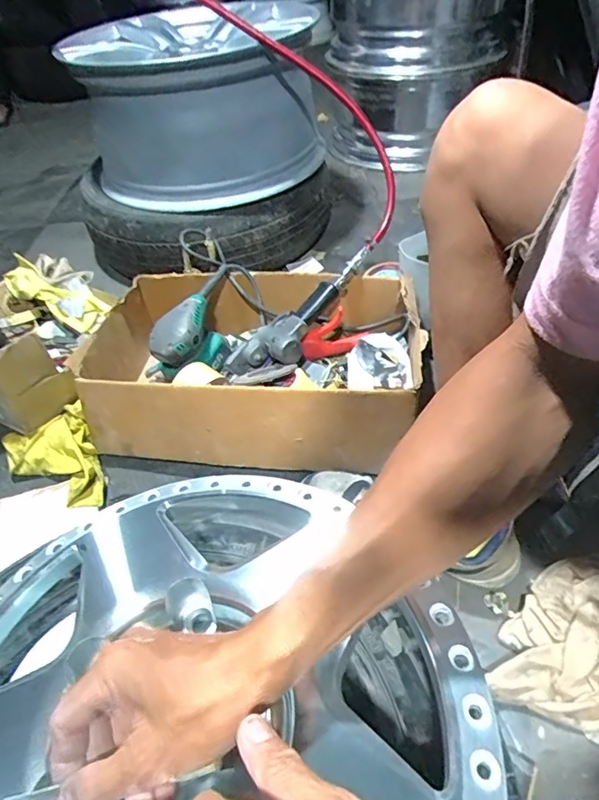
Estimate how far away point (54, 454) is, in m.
0.735
